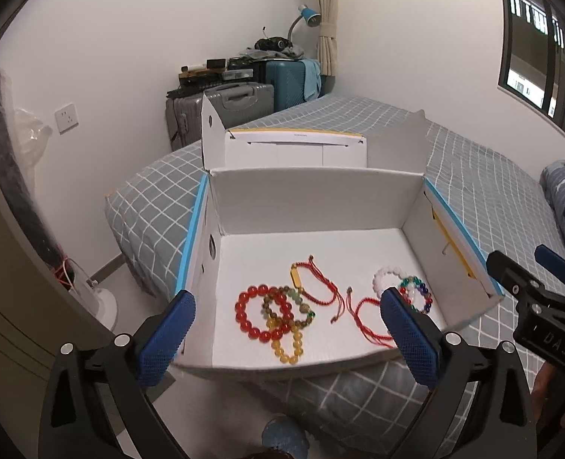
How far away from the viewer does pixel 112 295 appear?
0.793m

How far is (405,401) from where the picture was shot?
185 mm

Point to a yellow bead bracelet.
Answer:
[287,343]

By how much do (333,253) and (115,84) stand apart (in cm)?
94.7

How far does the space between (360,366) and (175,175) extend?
1.667 feet

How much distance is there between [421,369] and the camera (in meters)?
0.061

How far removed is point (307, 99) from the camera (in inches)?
43.70

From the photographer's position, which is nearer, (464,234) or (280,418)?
(464,234)

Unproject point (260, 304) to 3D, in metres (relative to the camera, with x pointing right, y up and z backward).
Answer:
(-0.028, -0.095, -0.280)

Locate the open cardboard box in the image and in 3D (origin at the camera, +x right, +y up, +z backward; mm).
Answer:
[315,194], at (47, 50, -323)

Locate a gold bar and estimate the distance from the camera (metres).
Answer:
(295,277), 0.308 metres

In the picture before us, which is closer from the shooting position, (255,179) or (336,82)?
(255,179)

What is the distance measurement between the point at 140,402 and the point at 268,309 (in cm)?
24.0

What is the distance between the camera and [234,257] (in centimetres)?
33.2

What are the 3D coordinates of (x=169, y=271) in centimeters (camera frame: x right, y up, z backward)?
(-17.9, -6.6, -32.9)

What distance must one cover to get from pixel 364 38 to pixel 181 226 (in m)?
1.365

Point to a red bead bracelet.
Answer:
[259, 315]

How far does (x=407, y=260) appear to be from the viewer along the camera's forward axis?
13.34 inches

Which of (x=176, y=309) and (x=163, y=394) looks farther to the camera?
(x=163, y=394)

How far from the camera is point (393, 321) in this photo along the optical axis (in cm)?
9.0

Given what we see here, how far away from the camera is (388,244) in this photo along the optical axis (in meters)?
0.361
